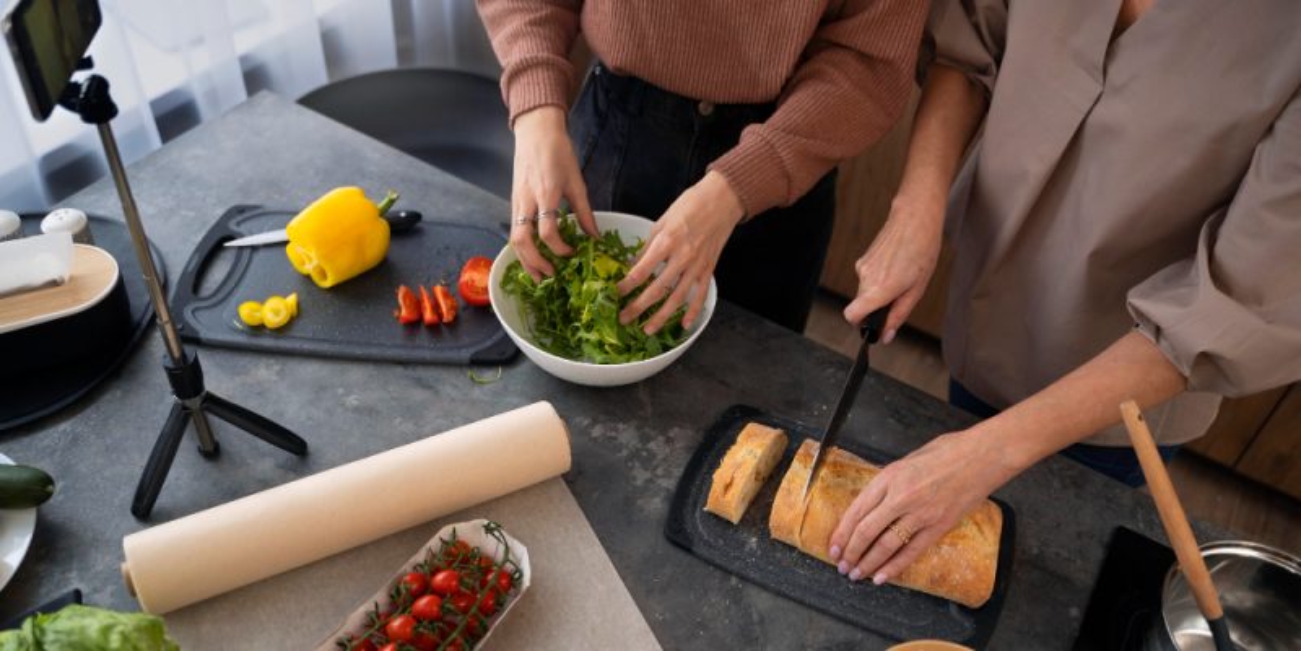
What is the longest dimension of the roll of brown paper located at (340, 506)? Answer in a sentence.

I'd say 39.1 cm.

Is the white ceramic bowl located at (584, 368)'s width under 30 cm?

yes

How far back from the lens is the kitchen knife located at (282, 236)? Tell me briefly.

Close to 133.8 cm.

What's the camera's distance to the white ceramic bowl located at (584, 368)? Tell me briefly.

Roughly 115.5 cm.

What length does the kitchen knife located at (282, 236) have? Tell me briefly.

21.9 cm end to end.

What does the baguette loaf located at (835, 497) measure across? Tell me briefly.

9.6 cm

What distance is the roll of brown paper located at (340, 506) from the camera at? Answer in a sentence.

The depth is 104.5 cm.

